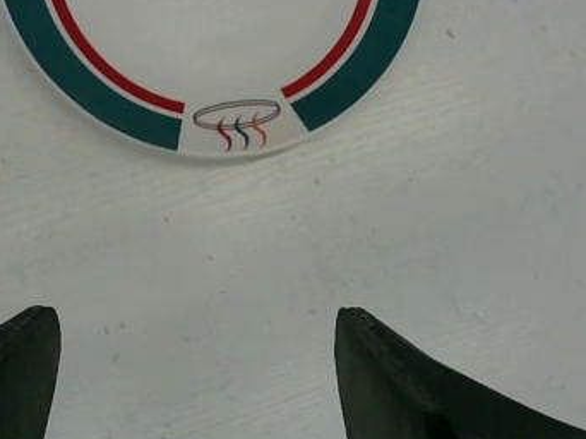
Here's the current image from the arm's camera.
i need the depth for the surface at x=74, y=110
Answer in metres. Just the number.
0.308
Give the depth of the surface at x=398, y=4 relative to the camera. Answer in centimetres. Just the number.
33.2
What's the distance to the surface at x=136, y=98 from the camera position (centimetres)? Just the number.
30.8
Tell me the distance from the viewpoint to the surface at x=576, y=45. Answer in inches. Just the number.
14.2
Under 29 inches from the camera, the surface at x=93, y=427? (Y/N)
Y
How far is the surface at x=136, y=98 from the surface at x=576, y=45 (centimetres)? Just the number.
22.5
